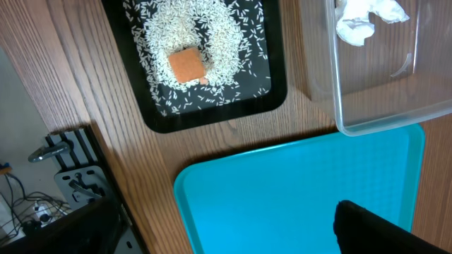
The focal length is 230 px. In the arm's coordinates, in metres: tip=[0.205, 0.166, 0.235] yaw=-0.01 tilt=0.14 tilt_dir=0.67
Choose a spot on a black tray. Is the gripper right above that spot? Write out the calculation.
Black tray: at (165, 124)
Where the gripper would land: (207, 90)
Gap right in the image ~ -0.060 m
Gap up in the image ~ -0.048 m
Image right, in the arm's axes = (cos(yaw), sin(yaw)) = (cos(-0.01), sin(-0.01)) = (1.000, -0.010)
Image up, in the arm's axes = (-sin(yaw), cos(yaw)) = (0.010, 1.000)
Move = gap right * image right + gap up * image up = -0.060 * (1.000, -0.010) + (-0.048) * (0.010, 1.000) = (-0.060, -0.047) m
Goal = tip + move = (0.205, 0.166) + (-0.060, -0.047) = (0.145, 0.119) m
Length of the move = sqrt((-0.060)**2 + (-0.047)**2) = 0.076 m
Lined up (within 0.02 m)? 0.076 >= 0.02, so no
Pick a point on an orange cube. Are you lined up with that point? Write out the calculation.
Orange cube: at (186, 63)
Where the gripper would land: (207, 90)
Gap right in the image ~ -0.025 m
Gap up in the image ~ 0.038 m
Image right, in the arm's axes = (cos(yaw), sin(yaw)) = (cos(-0.01), sin(-0.01)) = (1.000, -0.010)
Image up, in the arm's axes = (-sin(yaw), cos(yaw)) = (0.010, 1.000)
Move = gap right * image right + gap up * image up = -0.025 * (1.000, -0.010) + 0.038 * (0.010, 1.000) = (-0.025, 0.038) m
Goal = tip + move = (0.205, 0.166) + (-0.025, 0.038) = (0.180, 0.204) m
Length of the move = sqrt((-0.025)**2 + 0.038**2) = 0.045 m
Lined up (within 0.02 m)? 0.045 >= 0.02, so no
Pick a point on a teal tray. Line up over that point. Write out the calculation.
Teal tray: at (259, 196)
Where the gripper would land: (207, 90)
Gap right in the image ~ 0.086 m
Gap up in the image ~ -0.186 m
Image right, in the arm's axes = (cos(yaw), sin(yaw)) = (cos(-0.01), sin(-0.01)) = (1.000, -0.010)
Image up, in the arm's axes = (-sin(yaw), cos(yaw)) = (0.010, 1.000)
Move = gap right * image right + gap up * image up = 0.086 * (1.000, -0.010) + (-0.186) * (0.010, 1.000) = (0.084, -0.187) m
Goal = tip + move = (0.205, 0.166) + (0.084, -0.187) = (0.289, -0.021) m
Length of the move = sqrt(0.084**2 + (-0.187)**2) = 0.205 m
Lined up before the move (within 0.02 m)? 0.205 >= 0.02, so no
